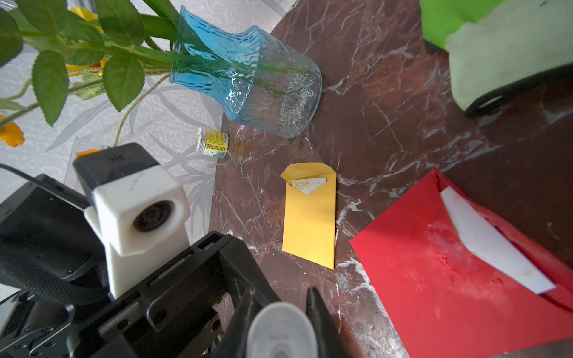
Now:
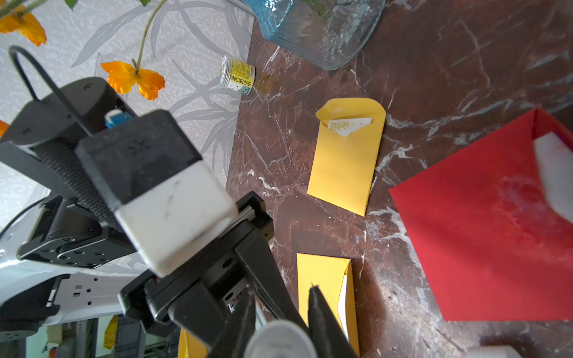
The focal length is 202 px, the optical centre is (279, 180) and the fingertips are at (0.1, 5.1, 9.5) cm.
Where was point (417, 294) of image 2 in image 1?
[390, 347]
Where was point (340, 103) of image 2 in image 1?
[299, 167]
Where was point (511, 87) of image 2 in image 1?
[417, 151]
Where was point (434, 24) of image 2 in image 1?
[358, 105]
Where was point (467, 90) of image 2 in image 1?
[389, 154]
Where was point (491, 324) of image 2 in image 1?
out of view
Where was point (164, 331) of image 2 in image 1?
out of view
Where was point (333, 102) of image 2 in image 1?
[293, 166]
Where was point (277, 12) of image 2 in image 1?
[236, 103]
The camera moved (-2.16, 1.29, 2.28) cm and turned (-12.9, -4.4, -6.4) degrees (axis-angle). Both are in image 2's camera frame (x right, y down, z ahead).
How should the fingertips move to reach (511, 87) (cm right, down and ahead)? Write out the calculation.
Match in image 1: (417, 151)
Lens distortion: small
Corrected for the turn = (417, 151) rotated by (12.9, 4.4, 6.4) degrees = (455, 118)
Disparity in x = 455 − 511 = -56 px
Pixels from centre = 455 − 279 = 176 px
Depth = (focal length × move right − pixels from centre × move ahead) ÷ disparity = (202 × (-2.16) − 176 × 2.28) ÷ (-56) = (-436.32 − 401.28) ÷ (-56) = -837.6 ÷ (-56) = 15.0 cm
Right of the camera ≈ 17.3 cm
Down from the camera ≈ -6.4 cm
From the fingertips = (right, down, depth) − fingertips = (17.3, -6.4, 15.0) − (0.1, 5.1, 9.5) = (17.2, -11.5, 5.5) cm
Between the fingers? no
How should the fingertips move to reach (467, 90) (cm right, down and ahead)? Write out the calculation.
Match in image 1: (389, 154)
Lens distortion: small
Corrected for the turn = (389, 154) rotated by (12.9, 4.4, 6.4) degrees = (422, 118)
Disparity in x = 422 − 467 = -45 px
Pixels from centre = 422 − 279 = 143 px
Depth = (focal length × move right − pixels from centre × move ahead) ÷ disparity = (202 × (-2.16) − 143 × 2.28) ÷ (-45) = (-436.32 − 326.04) ÷ (-45) = -762.36 ÷ (-45) = 16.9 cm
Right of the camera ≈ 15.8 cm
Down from the camera ≈ -7.1 cm
From the fingertips = (right, down, depth) − fingertips = (15.8, -7.1, 16.9) − (0.1, 5.1, 9.5) = (15.7, -12.2, 7.4) cm
Between the fingers? no
